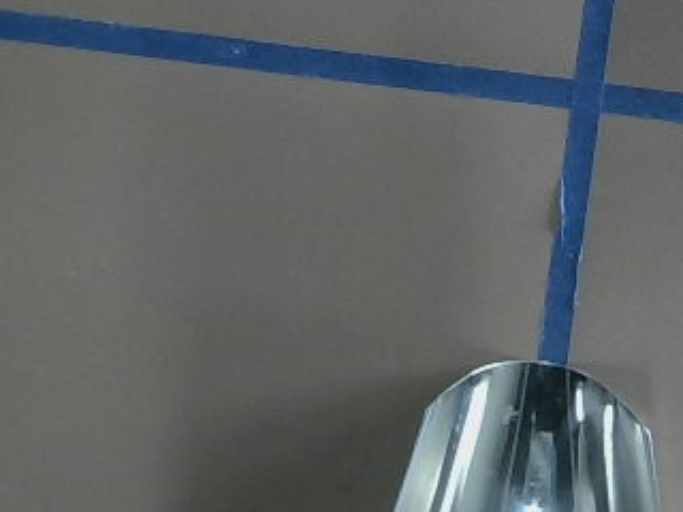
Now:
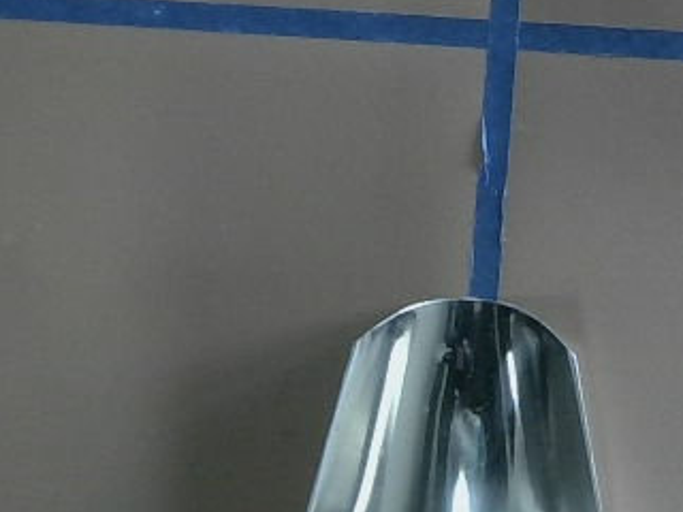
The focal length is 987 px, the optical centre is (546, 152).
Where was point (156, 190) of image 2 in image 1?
[228, 233]
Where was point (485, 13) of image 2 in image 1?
[570, 73]
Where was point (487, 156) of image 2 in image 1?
[565, 218]
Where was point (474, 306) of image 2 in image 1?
[546, 370]
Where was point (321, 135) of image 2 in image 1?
[397, 186]
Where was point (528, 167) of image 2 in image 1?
[605, 231]
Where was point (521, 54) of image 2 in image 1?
[605, 116]
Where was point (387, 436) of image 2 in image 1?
[456, 497]
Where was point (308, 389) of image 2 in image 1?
[371, 443]
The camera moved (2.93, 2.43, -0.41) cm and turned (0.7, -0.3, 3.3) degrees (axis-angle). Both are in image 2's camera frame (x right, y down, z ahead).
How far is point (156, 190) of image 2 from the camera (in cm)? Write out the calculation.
Match in image 1: (228, 233)
Lens distortion: small
With the camera's turn undone = (228, 233) rotated by (-0.7, 0.3, -3.3) degrees = (239, 263)
Parallax in x = 239 - 156 = 83 px
Pixels from centre = 239 - 546 = -307 px
Depth = (focal length * move right - pixels from centre * move ahead) / parallax = (987 * 2.93 - (-307) * (-0.41)) / 83 = (2891.91 - 125.87) / 83 = 2766.04 / 83 = 33.3 cm
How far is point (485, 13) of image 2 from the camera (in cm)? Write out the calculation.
Match in image 1: (570, 73)
Lens distortion: small
With the camera's turn undone = (570, 73) rotated by (-0.7, 0.3, -3.3) degrees = (571, 84)
Parallax in x = 571 - 485 = 86 px
Pixels from centre = 571 - 546 = 25 px
Depth = (focal length * move right - pixels from centre * move ahead) / parallax = (987 * 2.93 - 25 * (-0.41)) / 86 = (2891.91 - (-10.25)) / 86 = 2902.16 / 86 = 33.7 cm
